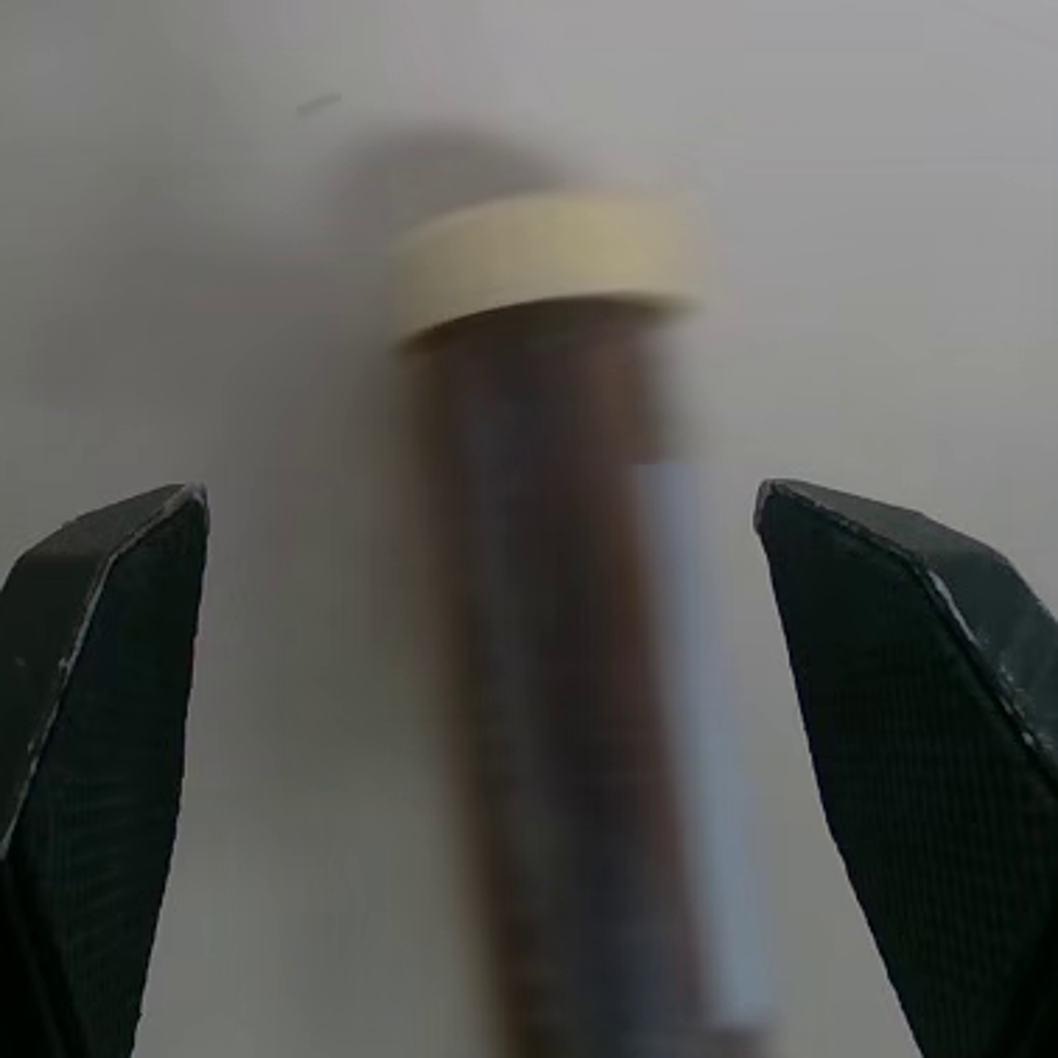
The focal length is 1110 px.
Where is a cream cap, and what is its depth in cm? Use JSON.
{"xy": [544, 244], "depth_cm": 13.0}
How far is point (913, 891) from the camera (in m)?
0.075
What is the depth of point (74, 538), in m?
0.083
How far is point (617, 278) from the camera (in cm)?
13.1
